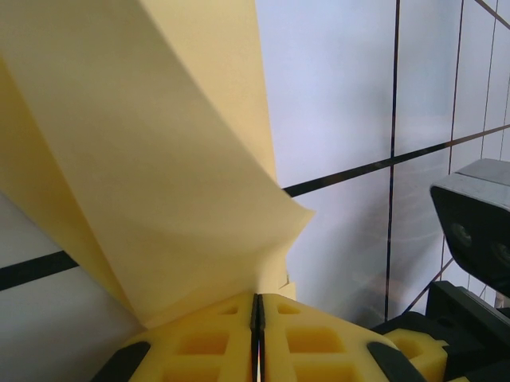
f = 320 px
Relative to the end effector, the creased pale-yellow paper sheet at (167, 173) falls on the left.
